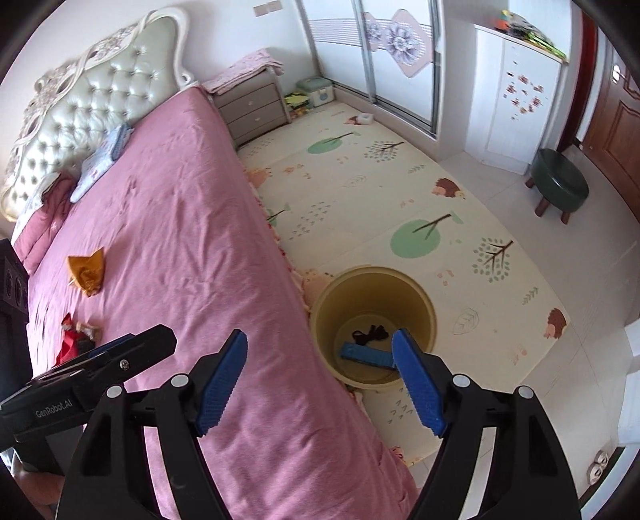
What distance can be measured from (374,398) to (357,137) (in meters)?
1.302

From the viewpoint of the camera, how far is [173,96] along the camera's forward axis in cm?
110.3

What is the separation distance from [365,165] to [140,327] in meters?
1.141

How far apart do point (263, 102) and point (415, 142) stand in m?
0.970

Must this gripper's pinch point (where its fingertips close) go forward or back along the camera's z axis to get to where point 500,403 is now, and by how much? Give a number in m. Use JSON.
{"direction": "back", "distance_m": 0.068}

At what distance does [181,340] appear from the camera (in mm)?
317

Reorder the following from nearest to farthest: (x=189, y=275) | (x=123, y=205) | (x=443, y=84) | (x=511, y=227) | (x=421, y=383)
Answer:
1. (x=421, y=383)
2. (x=189, y=275)
3. (x=123, y=205)
4. (x=443, y=84)
5. (x=511, y=227)

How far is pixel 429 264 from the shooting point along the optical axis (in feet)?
2.742

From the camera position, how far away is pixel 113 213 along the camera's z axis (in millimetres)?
581

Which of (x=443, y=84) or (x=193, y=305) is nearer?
(x=193, y=305)

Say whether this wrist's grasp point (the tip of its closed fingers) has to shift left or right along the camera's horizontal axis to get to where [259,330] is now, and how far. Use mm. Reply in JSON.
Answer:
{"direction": "left", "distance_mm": 80}

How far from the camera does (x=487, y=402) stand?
0.202 feet

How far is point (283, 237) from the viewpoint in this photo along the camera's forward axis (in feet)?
3.354

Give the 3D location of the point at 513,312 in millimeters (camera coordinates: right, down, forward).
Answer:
(706, 158, 673)

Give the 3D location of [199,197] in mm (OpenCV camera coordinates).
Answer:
(-251, -152, 460)

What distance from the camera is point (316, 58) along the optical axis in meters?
1.387

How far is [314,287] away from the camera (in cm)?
89.2

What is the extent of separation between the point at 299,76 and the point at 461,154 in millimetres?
1364

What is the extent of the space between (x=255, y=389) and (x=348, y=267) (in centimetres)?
67.6

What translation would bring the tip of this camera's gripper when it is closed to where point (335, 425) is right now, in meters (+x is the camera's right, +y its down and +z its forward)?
(0.020, 0.155, 0.127)

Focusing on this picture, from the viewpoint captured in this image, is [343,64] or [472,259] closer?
[472,259]

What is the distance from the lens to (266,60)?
1113 millimetres

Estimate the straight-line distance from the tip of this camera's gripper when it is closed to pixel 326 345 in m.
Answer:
0.560

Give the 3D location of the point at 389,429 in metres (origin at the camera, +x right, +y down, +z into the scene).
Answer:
(0.218, 0.499, 0.621)

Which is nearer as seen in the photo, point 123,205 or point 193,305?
point 193,305

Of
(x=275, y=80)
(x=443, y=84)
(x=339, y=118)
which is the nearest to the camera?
(x=443, y=84)

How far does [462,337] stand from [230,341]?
0.810 m
